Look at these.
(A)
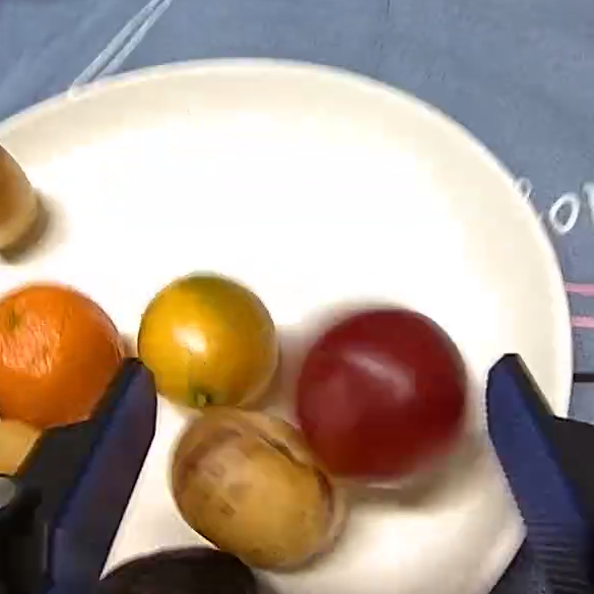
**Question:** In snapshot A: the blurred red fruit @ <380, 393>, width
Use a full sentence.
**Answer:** Measured across, the blurred red fruit @ <380, 393> comes to 1.4 inches.

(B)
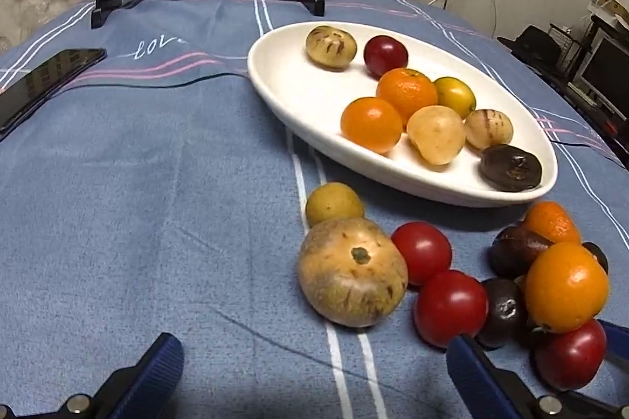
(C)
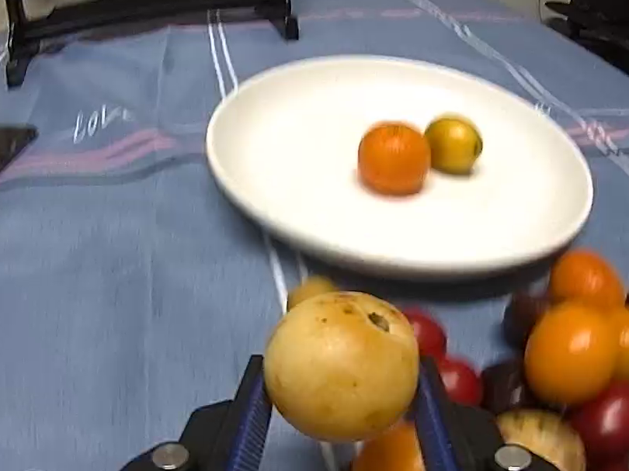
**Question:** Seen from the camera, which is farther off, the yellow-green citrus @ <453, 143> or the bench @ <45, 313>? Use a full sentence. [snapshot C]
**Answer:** Between the yellow-green citrus @ <453, 143> and the bench @ <45, 313>, the greater distance from the camera belongs to the yellow-green citrus.

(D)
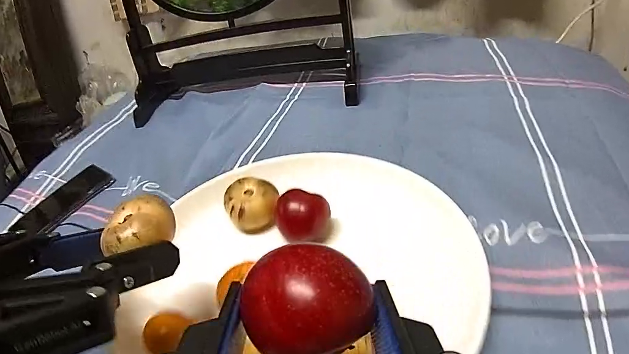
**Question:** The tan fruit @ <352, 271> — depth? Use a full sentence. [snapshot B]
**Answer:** The tan fruit @ <352, 271> appears at a camera distance of 4.6 inches.

